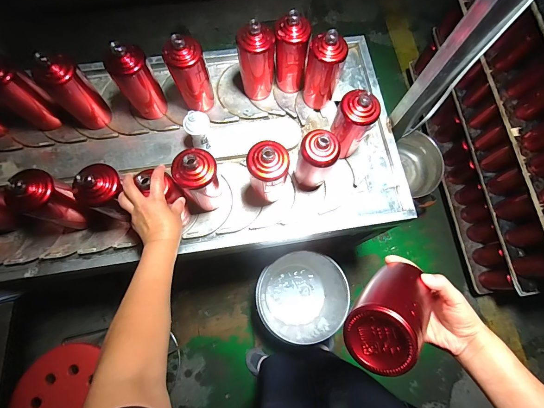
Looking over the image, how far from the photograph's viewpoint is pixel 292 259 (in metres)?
1.33

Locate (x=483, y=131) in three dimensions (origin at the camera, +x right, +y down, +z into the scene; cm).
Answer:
(87.3, -30.0, 119.3)

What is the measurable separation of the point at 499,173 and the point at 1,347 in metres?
1.72

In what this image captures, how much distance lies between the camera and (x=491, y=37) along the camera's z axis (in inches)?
19.48

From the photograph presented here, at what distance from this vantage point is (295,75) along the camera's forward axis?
2.474 ft

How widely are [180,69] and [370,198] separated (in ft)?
1.75

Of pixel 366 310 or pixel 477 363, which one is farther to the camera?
pixel 477 363

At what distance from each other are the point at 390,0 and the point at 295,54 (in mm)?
1670

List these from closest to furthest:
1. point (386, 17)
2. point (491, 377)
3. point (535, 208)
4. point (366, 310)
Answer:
point (366, 310) → point (491, 377) → point (535, 208) → point (386, 17)

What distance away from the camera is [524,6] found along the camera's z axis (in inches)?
17.16

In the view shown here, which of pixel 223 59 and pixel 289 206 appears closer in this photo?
pixel 289 206

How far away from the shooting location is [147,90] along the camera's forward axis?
70.4 cm

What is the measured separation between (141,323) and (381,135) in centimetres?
68.7

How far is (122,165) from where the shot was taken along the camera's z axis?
72.3 centimetres

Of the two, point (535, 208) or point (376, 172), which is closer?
point (376, 172)

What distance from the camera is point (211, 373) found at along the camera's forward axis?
1257mm

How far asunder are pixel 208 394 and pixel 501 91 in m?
1.64

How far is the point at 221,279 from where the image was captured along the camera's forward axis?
4.397ft

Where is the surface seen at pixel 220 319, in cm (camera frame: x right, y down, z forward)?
(-22.7, 51.6, 131.1)

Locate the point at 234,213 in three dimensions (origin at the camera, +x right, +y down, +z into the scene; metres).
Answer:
(-0.090, 0.023, 0.712)

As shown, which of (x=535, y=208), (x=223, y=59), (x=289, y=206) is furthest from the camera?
(x=535, y=208)

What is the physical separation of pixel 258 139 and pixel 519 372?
67.1cm

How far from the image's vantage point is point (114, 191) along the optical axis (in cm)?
56.1
